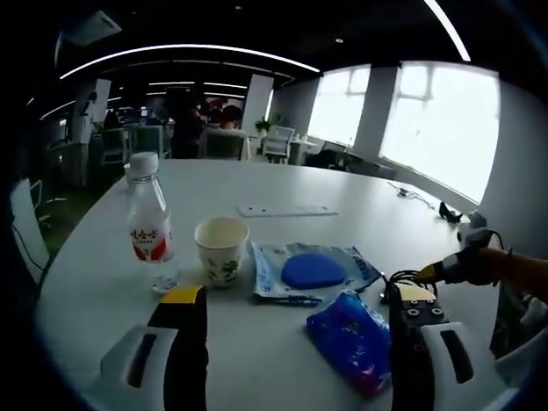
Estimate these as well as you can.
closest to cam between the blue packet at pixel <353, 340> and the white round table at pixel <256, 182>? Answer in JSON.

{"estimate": "blue packet"}

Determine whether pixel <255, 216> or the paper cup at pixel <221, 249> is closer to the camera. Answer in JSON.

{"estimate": "paper cup at pixel <221, 249>"}

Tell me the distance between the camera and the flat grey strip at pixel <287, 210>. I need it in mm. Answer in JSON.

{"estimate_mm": 500}

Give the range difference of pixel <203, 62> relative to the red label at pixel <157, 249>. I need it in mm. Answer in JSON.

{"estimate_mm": 3529}

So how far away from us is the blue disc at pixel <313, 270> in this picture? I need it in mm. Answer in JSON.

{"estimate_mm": 280}

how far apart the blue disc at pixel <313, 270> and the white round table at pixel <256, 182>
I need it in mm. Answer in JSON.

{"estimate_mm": 457}

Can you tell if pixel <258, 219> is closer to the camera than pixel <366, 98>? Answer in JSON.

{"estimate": true}

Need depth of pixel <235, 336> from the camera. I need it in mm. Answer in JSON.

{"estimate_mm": 171}

